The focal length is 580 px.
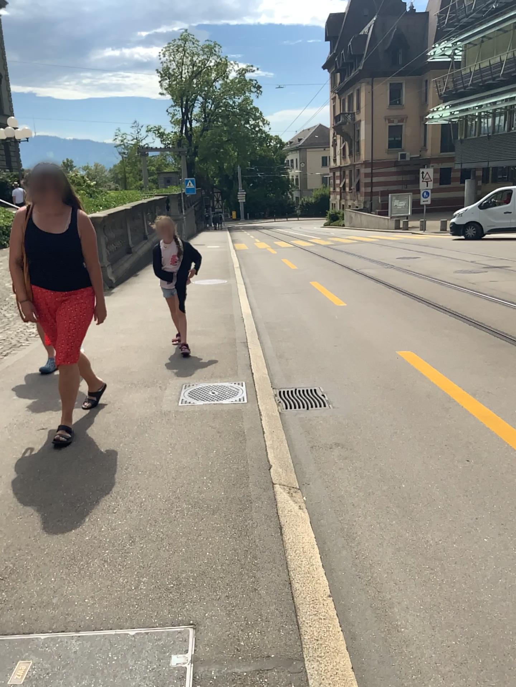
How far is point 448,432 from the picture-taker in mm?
3721

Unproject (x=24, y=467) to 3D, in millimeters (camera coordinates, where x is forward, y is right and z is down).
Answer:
(3221, -1299, 732)

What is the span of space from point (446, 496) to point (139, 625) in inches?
66.1

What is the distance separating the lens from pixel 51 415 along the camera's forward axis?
4.05m

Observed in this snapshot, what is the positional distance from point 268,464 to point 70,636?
145 cm

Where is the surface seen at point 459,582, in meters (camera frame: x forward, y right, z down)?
(2.30, 0.81, 0.98)

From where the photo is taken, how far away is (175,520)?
265 cm

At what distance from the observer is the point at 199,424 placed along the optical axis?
3820 mm

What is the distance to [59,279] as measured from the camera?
360 cm

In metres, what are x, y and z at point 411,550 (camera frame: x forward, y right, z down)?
(2.52, 0.67, 0.94)

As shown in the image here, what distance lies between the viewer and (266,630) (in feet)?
6.39

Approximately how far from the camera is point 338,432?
383cm

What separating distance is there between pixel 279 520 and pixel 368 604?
573 millimetres

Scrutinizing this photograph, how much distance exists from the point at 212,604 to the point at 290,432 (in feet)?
6.24

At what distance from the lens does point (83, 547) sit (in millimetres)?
2463

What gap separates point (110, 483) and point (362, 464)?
142 centimetres

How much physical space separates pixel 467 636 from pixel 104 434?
2419 millimetres

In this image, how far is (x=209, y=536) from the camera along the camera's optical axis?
2.52 metres
